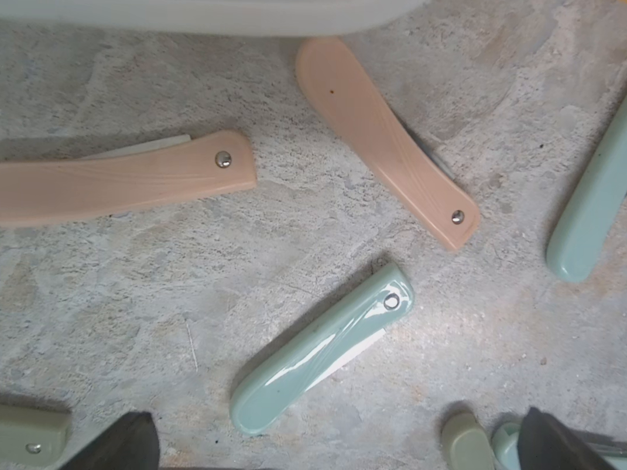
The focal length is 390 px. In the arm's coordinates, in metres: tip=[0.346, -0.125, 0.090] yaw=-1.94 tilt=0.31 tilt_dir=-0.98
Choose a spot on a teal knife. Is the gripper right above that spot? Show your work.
Teal knife: pixel (345, 331)
Going straight down, the gripper lands at: (309, 284)
Error right in the picture ~ 0.014 m
Error up in the picture ~ -0.017 m
Picture right, in the arm's axes = (cos(yaw), sin(yaw)) = (cos(-1.94), sin(-1.94)) = (-0.361, -0.933)
Picture up, in the arm's axes = (-sin(yaw), cos(yaw)) = (0.933, -0.361)
Move = error right * picture right + error up * picture up = 0.014 * (-0.361, -0.933) + (-0.017) * (0.933, -0.361) = (-0.021, -0.007) m
Goal = tip + move = (0.346, -0.125) + (-0.021, -0.007) = (0.325, -0.132) m
Distance to move = sqrt((-0.021)**2 + (-0.007)**2) = 0.022 m
Lined up (within 0.02 m)? 0.022 >= 0.02, so no
